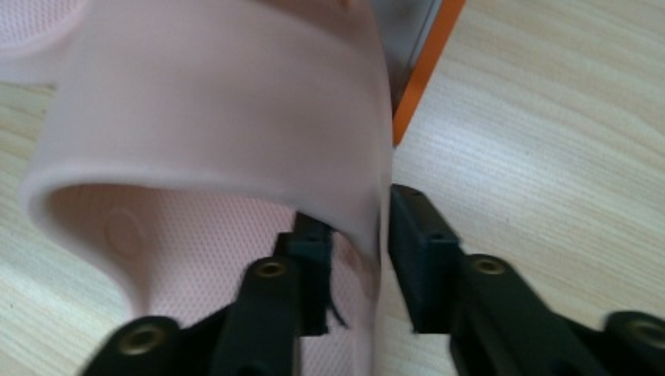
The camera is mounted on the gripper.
### The point at (x=231, y=86) is how far from the point @ (x=369, y=157)?
1.6 in

### I want to know how far the point at (x=76, y=282) is from the point at (x=447, y=298).
6.4 in

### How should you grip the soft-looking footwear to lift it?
Pinch the strap's edge firmly but gently.

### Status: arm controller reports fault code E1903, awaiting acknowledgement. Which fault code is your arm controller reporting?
Fault code E1903.

### Give the depth of the point @ (x=369, y=157) relative to the camera.
3.9 in

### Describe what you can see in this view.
A pale pink slipper with a wide strap and a textured footbed lies on a light wood-grain surface. My black gripper fingers are on either side of one edge of the strap. Part of a grey object with an orange edge shows at the top.

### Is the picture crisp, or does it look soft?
It looks somewhat soft and slightly blurry.

